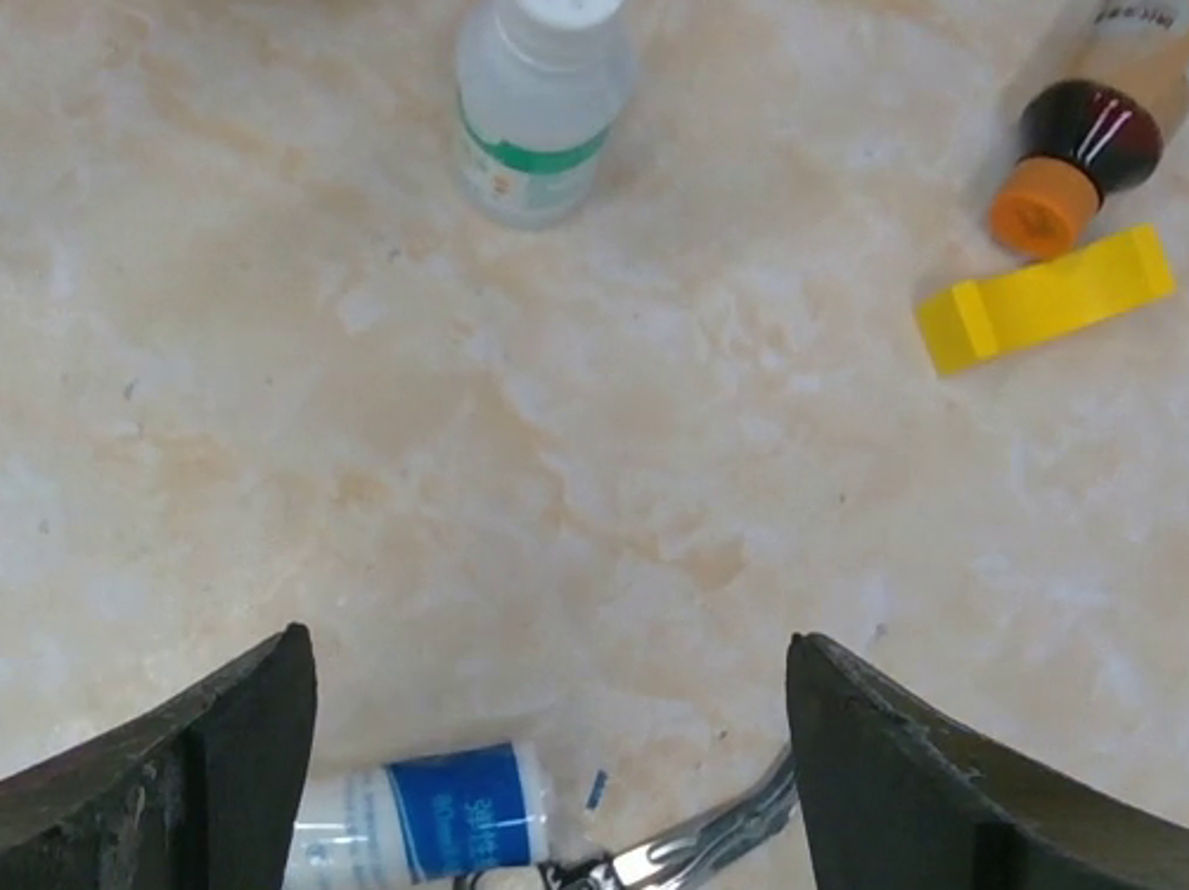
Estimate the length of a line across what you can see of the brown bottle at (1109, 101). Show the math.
True span ≈ 3.8 cm
Endpoints: (1066, 71), (1167, 141)
Span in the image = √((1167 - 1066)² + (141 - 71)²) = 123 px
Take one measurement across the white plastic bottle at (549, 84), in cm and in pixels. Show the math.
True span ≈ 4.3 cm
Endpoints: (460, 84), (631, 84)
Span in the image = 631 - 460 = 171 px
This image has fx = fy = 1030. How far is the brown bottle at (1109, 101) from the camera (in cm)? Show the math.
Depth = focal length × true span / span in the image = 1030 × 3.8 / 123 = 31.8 cm
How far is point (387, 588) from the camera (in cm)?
30.6
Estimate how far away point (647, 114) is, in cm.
33.2
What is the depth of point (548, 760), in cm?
30.8
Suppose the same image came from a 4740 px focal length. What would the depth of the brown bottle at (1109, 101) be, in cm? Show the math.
Depth = focal length × true span / span in the image = 4740 × 3.8 / 123 = 146.4 cm
